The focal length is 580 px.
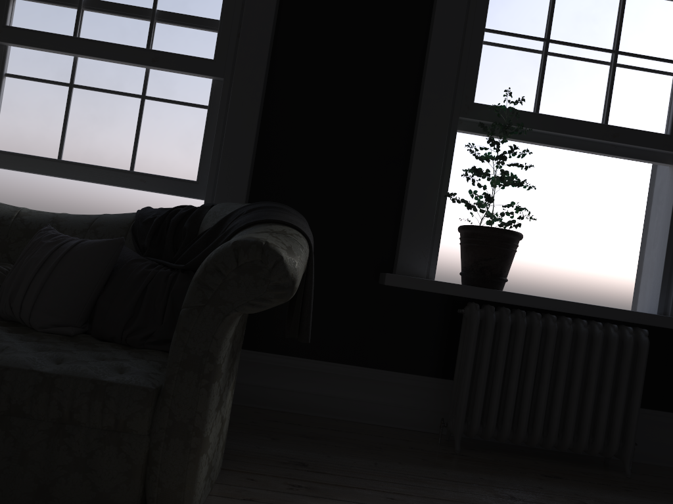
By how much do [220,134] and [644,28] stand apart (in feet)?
8.67

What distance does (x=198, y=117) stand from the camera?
11.5 ft

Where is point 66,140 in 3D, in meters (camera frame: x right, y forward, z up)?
(-1.60, 3.46, 0.73)

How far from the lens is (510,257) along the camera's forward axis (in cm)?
331

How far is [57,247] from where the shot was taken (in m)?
2.50

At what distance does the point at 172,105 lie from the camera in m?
3.49

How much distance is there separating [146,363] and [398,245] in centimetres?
181

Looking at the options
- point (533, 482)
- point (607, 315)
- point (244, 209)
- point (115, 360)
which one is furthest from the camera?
point (607, 315)

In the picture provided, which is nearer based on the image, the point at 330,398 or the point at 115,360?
the point at 115,360

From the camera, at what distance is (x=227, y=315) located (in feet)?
6.06

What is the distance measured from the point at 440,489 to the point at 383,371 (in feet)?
3.49

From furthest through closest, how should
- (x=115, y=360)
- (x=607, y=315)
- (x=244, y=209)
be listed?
(x=607, y=315)
(x=244, y=209)
(x=115, y=360)

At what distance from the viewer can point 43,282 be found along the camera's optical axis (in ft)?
7.84

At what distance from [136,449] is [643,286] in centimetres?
336

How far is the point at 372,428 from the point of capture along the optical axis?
3.42m

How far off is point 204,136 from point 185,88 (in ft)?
1.03

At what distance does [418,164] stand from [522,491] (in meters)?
1.84

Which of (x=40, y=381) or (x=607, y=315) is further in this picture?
(x=607, y=315)

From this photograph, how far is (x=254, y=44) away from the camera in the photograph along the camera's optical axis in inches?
134

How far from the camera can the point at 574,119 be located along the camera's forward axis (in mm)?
3500

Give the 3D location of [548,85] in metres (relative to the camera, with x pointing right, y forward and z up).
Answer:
(1.28, 3.52, 1.08)

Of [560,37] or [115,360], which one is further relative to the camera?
[560,37]

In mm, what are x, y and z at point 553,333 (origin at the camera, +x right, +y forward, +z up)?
(1189, 3199, -382)
